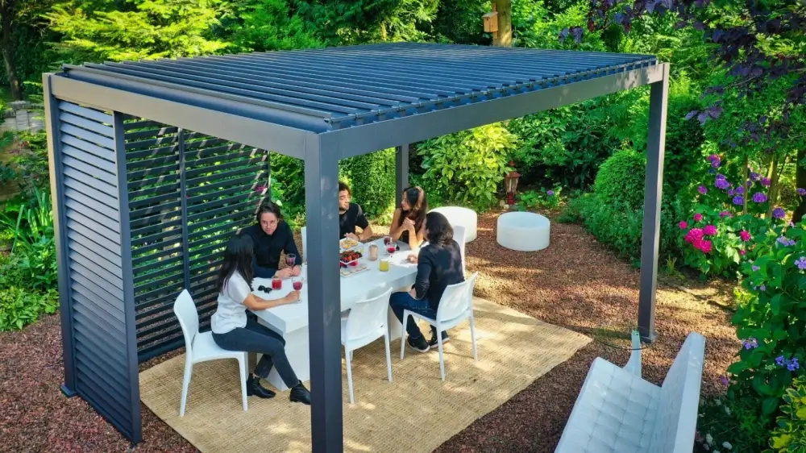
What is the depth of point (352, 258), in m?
6.82
